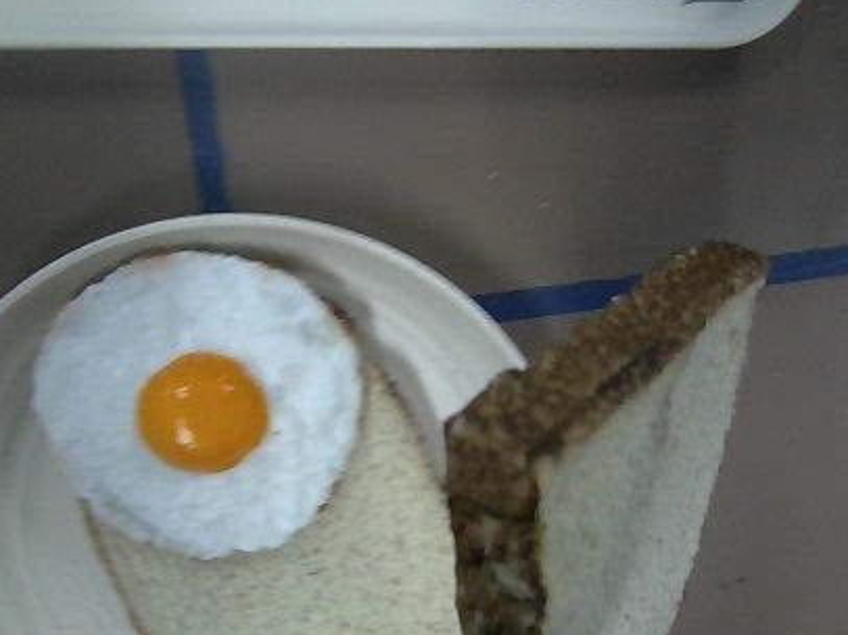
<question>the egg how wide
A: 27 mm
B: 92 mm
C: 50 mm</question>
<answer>B</answer>
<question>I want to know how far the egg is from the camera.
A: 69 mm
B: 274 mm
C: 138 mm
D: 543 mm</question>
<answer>B</answer>
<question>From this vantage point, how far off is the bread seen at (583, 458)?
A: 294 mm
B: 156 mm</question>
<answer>B</answer>
